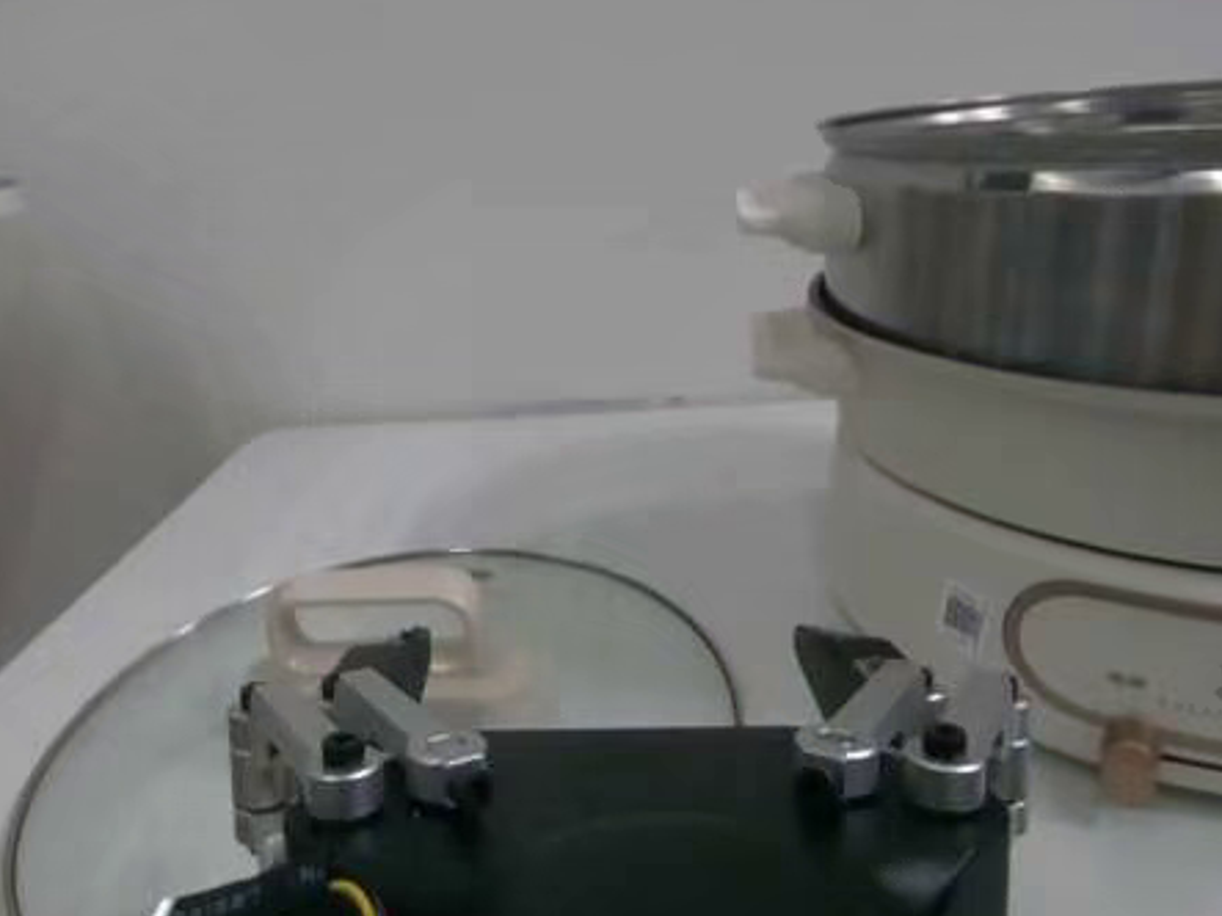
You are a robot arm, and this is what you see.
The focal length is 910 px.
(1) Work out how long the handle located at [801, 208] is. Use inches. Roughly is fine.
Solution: 2 in
